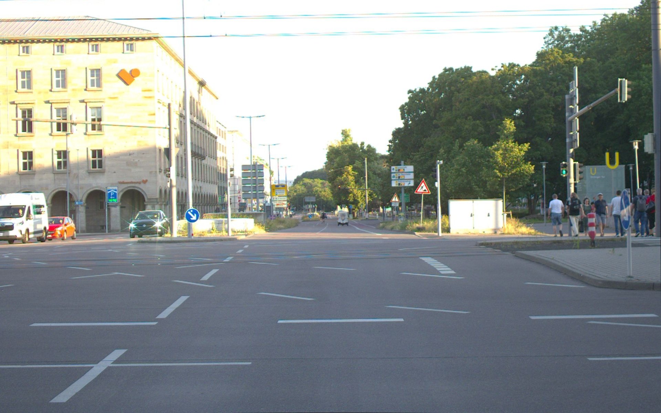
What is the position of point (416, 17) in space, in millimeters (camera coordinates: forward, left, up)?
(27322, -2050, 4249)

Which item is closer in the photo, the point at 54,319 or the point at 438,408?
the point at 438,408

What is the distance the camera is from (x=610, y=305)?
1516cm

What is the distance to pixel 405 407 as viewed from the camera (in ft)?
27.9

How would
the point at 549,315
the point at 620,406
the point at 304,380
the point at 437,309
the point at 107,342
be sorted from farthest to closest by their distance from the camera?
the point at 437,309
the point at 549,315
the point at 107,342
the point at 304,380
the point at 620,406

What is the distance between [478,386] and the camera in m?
9.24

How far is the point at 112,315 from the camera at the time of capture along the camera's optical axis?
15.1 metres

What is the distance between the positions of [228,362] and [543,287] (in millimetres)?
8201

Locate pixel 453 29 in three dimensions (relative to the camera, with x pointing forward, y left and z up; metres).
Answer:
(30.09, -3.19, 4.37)

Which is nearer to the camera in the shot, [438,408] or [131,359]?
[438,408]

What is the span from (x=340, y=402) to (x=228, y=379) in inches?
54.7

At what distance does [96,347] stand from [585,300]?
7013 millimetres

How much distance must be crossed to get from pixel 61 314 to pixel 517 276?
26.0 feet

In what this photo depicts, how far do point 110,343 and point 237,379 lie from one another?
2.90 metres

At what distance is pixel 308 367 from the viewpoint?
10.3 m

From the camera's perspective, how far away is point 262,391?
905 cm

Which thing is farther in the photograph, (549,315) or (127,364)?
(549,315)

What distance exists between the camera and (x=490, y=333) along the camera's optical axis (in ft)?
41.3

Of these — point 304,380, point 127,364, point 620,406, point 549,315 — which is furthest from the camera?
point 549,315

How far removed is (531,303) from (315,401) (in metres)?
7.51

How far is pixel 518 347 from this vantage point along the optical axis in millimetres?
11334

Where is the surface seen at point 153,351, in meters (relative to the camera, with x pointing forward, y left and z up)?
(11.53, 1.72, -1.45)

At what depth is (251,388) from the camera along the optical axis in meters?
9.36
